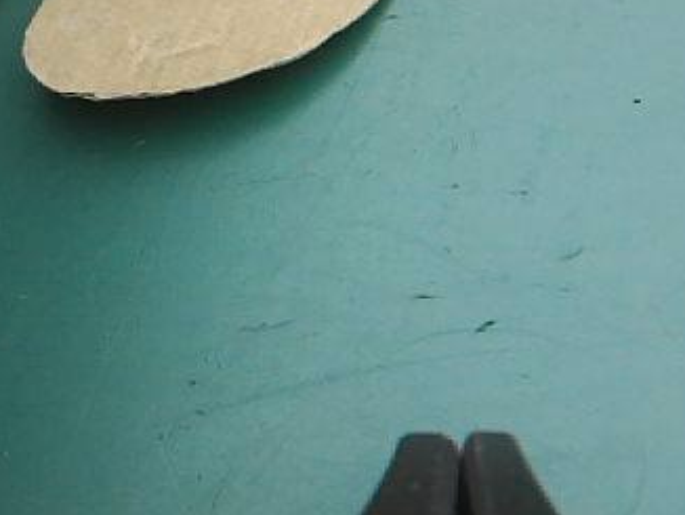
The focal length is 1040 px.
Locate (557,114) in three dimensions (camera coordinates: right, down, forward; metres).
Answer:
(0.063, -0.042, 0.299)

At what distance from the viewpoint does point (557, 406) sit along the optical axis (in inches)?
10.80

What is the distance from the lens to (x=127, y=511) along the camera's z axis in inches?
10.71

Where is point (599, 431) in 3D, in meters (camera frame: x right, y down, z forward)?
(0.068, 0.046, 0.272)

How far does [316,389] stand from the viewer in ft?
0.914

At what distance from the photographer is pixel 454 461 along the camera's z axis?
109 millimetres

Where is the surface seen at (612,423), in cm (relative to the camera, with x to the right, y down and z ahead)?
(7.2, 4.4, 27.2)

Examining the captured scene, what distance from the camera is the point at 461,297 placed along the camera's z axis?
0.284 metres

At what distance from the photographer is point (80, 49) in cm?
30.4

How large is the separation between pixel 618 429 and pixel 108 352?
137mm

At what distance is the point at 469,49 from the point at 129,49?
0.098 meters

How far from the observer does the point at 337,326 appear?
0.284 m

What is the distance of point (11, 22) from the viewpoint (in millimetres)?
315

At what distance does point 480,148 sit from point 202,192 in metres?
0.080

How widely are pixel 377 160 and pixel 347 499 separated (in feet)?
0.310

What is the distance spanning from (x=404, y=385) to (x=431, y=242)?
4.1 cm

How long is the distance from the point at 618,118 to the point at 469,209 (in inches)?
2.08

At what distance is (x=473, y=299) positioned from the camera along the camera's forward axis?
0.932ft
